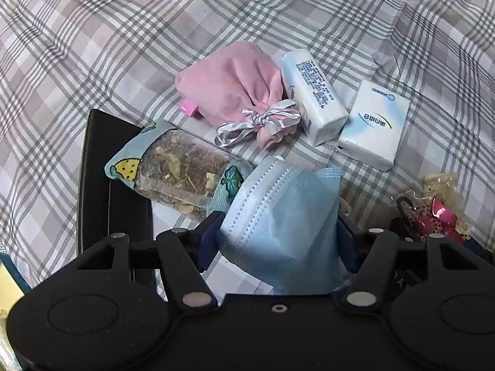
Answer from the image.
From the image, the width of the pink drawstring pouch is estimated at 0.07m.
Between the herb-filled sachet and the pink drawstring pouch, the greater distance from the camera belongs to the pink drawstring pouch.
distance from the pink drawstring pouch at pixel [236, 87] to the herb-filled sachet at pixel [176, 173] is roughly 0.08m
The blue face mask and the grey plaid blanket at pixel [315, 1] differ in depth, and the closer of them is the blue face mask.
